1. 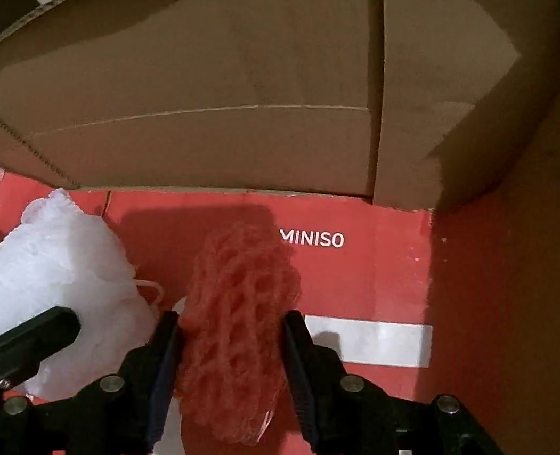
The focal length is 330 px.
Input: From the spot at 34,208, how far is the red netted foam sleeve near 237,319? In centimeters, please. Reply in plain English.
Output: Estimated: 10.8 centimeters.
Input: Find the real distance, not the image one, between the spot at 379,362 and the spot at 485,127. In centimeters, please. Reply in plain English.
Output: That's roughly 11.4 centimeters.
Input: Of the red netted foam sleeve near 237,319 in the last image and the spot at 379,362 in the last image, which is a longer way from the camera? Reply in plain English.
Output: That would be the spot at 379,362 in the last image.
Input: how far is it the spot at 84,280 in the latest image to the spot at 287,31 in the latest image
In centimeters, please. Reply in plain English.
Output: I get 11.9 centimeters.
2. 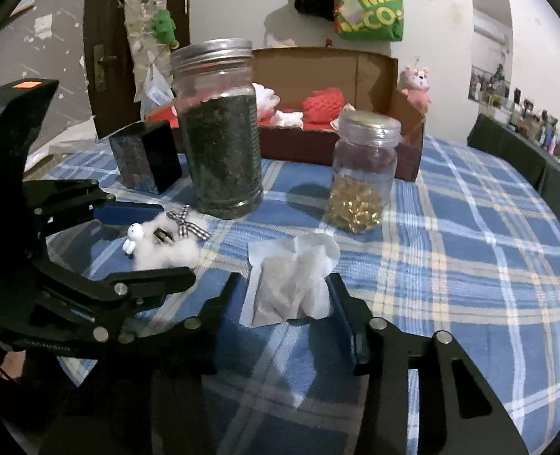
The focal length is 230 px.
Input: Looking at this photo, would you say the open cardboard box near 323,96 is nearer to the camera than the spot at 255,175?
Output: No.
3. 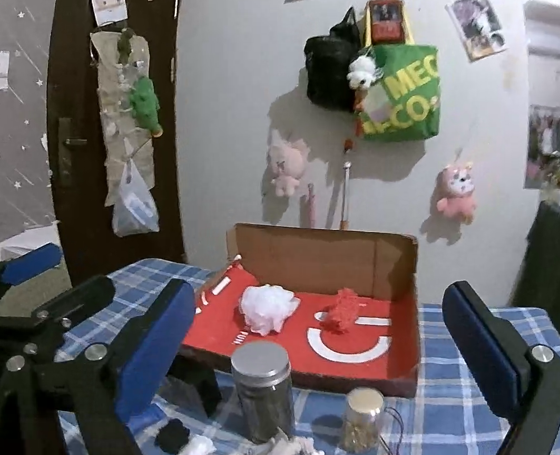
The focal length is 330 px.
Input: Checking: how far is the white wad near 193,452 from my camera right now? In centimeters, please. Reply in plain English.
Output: About 28.6 centimeters.
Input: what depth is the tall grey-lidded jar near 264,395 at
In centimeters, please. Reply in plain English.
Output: Somewhere near 28.4 centimeters.
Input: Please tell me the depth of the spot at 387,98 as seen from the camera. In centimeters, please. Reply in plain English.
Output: It's 107.6 centimeters away.
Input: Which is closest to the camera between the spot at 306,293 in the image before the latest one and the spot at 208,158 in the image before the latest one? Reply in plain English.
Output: Looks like the spot at 306,293 in the image before the latest one.
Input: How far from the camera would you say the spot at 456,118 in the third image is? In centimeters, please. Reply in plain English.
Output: 116.9 centimeters from the camera.
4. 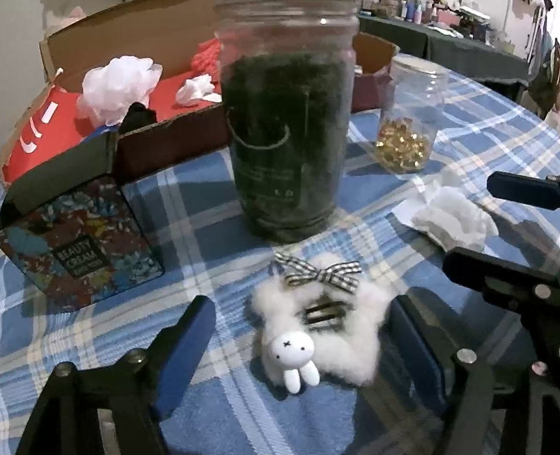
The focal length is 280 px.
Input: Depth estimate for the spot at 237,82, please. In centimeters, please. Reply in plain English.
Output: The spot at 237,82 sits about 9.5 centimeters away.
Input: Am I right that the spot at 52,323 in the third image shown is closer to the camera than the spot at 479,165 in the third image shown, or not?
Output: Yes.
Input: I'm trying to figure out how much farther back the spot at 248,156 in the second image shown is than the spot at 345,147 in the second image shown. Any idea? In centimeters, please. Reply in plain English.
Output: 2.3 centimeters farther.
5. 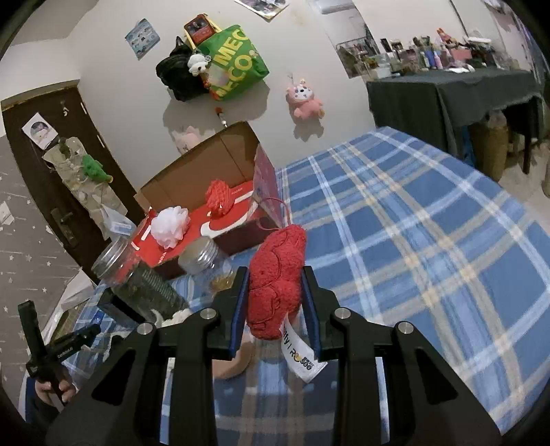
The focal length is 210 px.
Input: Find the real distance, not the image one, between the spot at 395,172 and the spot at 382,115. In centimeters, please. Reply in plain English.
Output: They're about 107.6 centimeters apart.
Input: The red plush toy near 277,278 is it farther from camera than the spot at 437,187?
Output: No.
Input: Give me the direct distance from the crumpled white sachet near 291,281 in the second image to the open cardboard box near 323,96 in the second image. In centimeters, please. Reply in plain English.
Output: They're about 33.9 centimeters apart.
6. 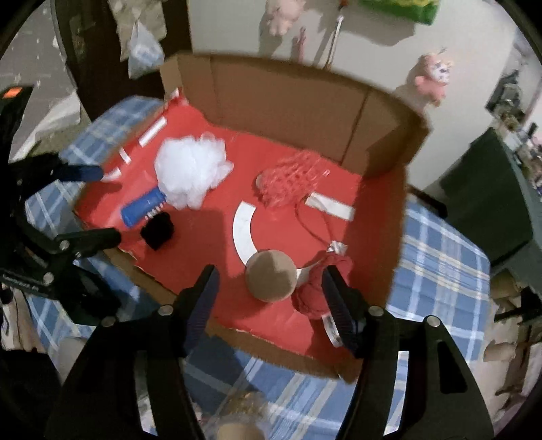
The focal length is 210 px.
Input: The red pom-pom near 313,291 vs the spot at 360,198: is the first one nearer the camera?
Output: Yes.
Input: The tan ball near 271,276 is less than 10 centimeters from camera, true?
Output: No.
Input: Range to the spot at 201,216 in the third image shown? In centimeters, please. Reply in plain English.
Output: Looks like 179.0 centimeters.
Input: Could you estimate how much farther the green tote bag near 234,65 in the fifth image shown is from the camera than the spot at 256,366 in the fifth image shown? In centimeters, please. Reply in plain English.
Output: 70.9 centimeters farther.
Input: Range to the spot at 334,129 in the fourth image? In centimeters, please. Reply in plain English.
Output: Roughly 10.9 centimeters.
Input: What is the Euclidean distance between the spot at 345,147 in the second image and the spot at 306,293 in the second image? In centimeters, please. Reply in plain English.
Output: Roughly 8.8 centimeters.
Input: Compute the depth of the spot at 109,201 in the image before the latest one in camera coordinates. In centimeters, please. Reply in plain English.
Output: The depth is 113.3 centimeters.
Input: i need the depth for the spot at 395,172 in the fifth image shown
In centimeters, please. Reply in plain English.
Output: Estimated at 25.4 centimeters.
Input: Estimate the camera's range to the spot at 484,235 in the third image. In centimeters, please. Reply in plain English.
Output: The depth is 126.5 centimeters.
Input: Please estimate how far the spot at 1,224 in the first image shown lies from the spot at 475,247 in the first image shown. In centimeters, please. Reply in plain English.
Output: About 32.3 centimeters, straight-line.
